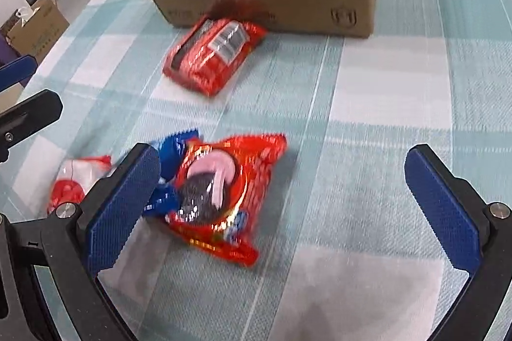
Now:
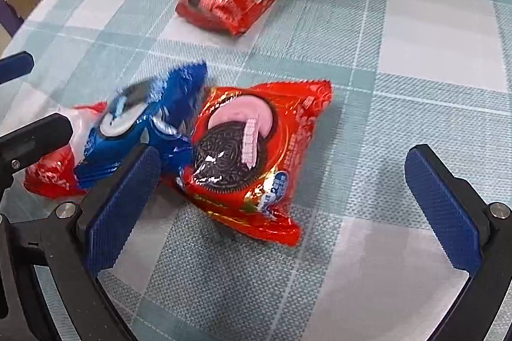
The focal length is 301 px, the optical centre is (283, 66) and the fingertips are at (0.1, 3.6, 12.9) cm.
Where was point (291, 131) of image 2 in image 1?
[249, 178]
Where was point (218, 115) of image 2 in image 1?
[194, 167]
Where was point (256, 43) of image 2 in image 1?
[229, 100]
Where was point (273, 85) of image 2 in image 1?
[239, 139]
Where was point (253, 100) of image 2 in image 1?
[220, 154]
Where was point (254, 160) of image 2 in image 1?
[220, 202]
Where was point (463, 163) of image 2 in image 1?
[407, 197]
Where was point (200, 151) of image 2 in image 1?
[181, 194]
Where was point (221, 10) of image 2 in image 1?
[197, 75]
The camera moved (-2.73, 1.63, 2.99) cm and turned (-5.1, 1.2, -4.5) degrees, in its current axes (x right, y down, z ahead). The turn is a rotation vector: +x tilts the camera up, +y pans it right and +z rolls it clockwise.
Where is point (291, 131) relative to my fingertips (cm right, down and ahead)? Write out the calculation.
In image 1: (249, 178)
Lens distortion: small
Corrected for the turn = (249, 178) rotated by (5.1, -1.2, 4.5) degrees = (236, 146)
Shift in x = 236 − 291 = -55 px
Pixels from centre = 236 − 283 = -47 px
Depth = (focal length × move right − pixels from centre × move ahead) / shift = (301 × (-2.73) − (-47) × 2.99) / (-55) = (-821.73 − (-140.53)) / (-55) = -681.2 / (-55) = 12.4 cm
Right of the camera = (x − centre x) × depth / focal length = (291 − 283) × 12.4 / 301 = 0.3 cm
Down from the camera = (y − centre y) × depth / focal length = (131 − 66) × 12.4 / 301 = 2.7 cm
Offset = (right, down, depth) − fingertips = (0.3, 2.7, 12.4) − (0.1, 3.6, 12.9) = (0.2, -0.9, -0.5) cm
Between the fingers? maybe
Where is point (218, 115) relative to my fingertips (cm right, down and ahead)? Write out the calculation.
In image 1: (194, 167)
Lens distortion: too large to triangulate
Estimated depth ≈ 12.4 cm
Right of the camera = (x − centre x) × depth / focal length = (218 − 283) × 12.4 / 301 = -2.7 cm
Down from the camera = (y − centre y) × depth / focal length = (115 − 66) × 12.4 / 301 = 2.0 cm
Offset = (right, down, depth) − fingertips = (-2.7, 2.0, 12.4) − (0.1, 3.6, 12.9) = (-2.8, -1.6, -0.5) cm
Between the fingers? maybe
